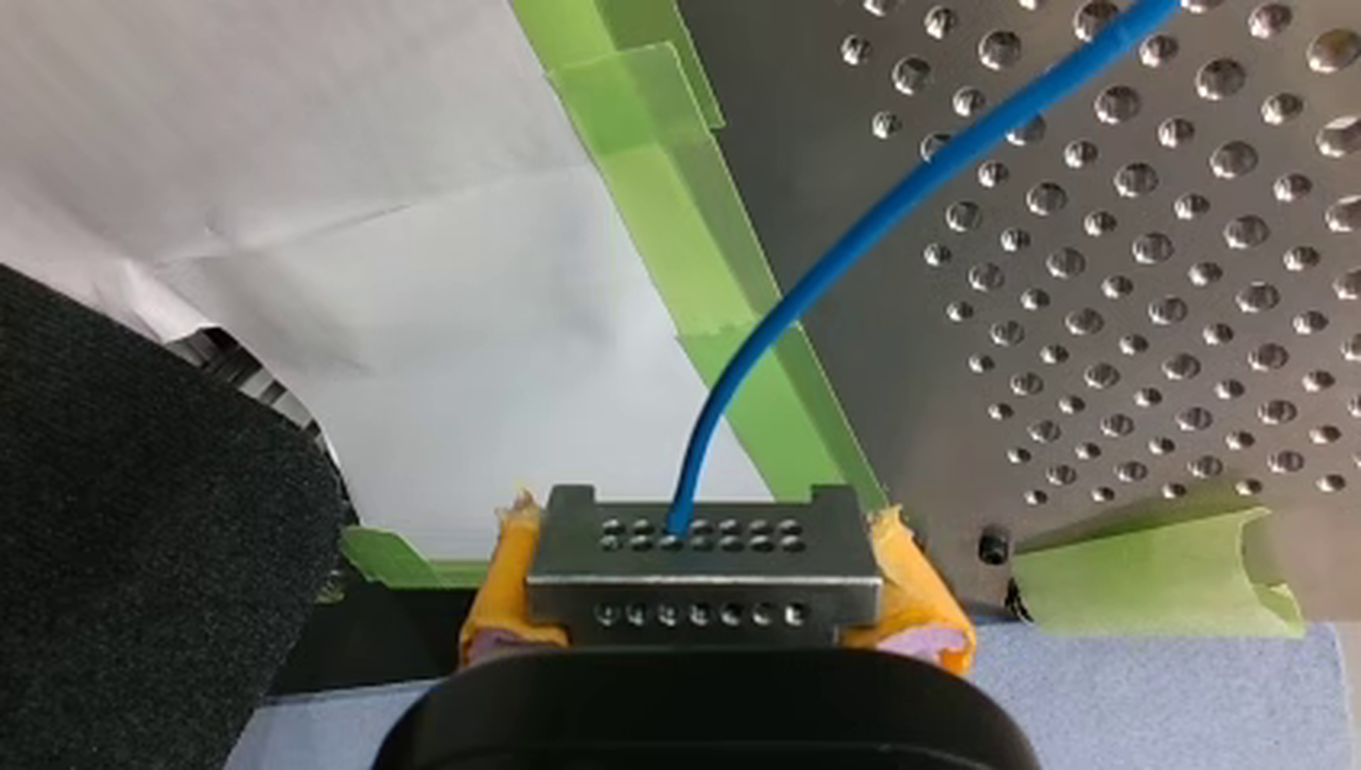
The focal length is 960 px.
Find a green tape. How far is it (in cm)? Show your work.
Pixel: (1141, 582)
Edge pixels: (1015, 568), (1246, 572)
Apparent size = √((1246 − 1015)² + (572 − 568)²) = 231 px
Physical size ≈ 7.3 cm
Depth = focal length × physical size ÷ apparent size = 960 × 7.3 ÷ 231 = 30.3 cm
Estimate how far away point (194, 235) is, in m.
0.404
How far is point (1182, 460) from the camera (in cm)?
28.3
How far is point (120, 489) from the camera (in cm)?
44.4
